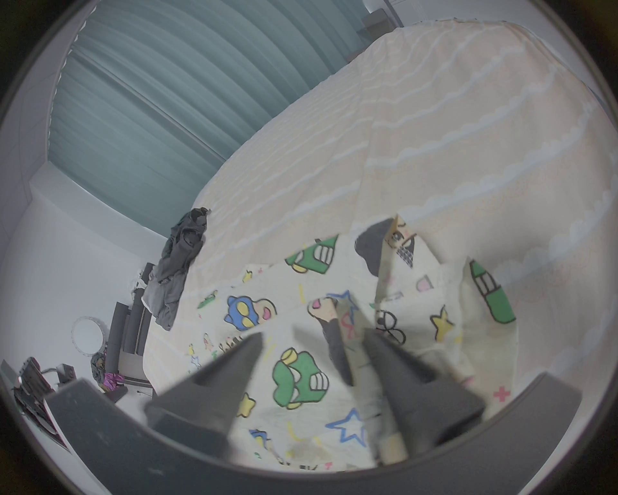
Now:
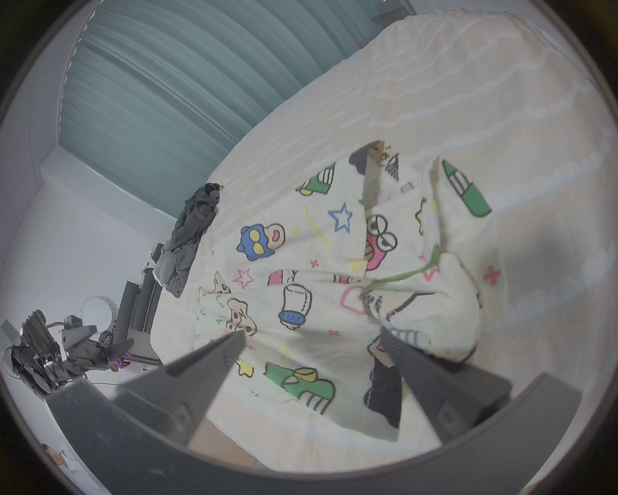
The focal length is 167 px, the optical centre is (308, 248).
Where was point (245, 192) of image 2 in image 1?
[232, 225]
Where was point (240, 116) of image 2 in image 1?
[228, 134]
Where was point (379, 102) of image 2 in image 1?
[376, 130]
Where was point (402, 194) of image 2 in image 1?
[418, 293]
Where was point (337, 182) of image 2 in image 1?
[338, 265]
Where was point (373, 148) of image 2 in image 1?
[387, 231]
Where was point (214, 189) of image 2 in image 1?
[201, 215]
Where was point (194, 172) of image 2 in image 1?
[181, 190]
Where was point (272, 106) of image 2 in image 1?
[259, 124]
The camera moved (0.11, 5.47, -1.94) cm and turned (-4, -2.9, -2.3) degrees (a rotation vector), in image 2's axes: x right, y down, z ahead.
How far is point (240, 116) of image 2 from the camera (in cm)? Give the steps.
Same point in image 1: (228, 134)
Lens distortion: too large to triangulate
Estimated depth ≈ 115.2 cm
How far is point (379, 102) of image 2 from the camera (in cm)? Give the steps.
Same point in image 1: (376, 130)
Lens distortion: too large to triangulate
Estimated depth ≈ 20.4 cm
